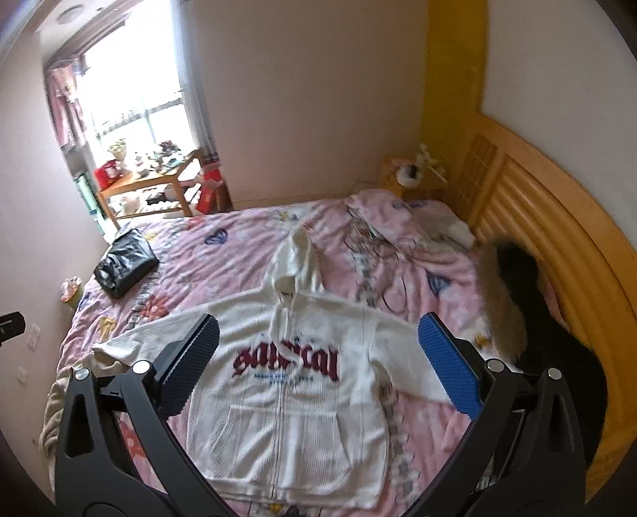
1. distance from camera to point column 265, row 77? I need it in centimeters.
129 cm
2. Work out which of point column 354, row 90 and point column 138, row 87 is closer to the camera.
point column 354, row 90
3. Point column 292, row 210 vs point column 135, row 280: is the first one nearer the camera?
nope
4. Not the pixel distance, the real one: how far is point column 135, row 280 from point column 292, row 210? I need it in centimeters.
82 cm
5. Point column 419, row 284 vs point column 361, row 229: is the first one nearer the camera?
yep
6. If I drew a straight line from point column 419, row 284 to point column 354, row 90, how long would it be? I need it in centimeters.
131 cm
